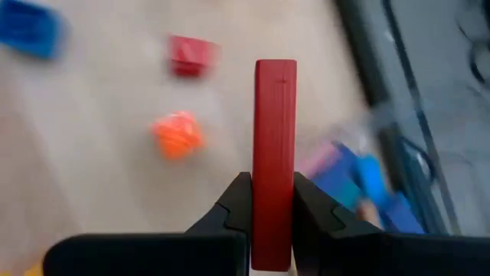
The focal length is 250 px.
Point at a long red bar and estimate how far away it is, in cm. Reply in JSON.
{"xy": [274, 119], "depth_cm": 8.3}
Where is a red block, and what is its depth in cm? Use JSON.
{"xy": [191, 50], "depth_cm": 18.9}
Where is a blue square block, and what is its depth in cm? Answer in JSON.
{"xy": [29, 22], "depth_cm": 16.8}
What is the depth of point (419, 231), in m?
0.25
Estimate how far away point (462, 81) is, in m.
0.32
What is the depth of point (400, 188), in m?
0.28
